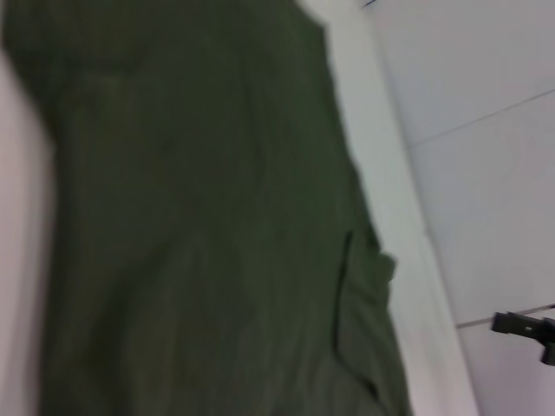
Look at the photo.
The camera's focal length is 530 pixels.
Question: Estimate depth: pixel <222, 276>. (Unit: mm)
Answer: 369 mm

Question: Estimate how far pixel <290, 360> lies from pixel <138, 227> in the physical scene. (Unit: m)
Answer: 0.174 m

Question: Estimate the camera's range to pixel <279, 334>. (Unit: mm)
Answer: 411 mm

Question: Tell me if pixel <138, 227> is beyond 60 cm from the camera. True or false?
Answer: False

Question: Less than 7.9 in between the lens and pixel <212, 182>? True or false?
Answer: False

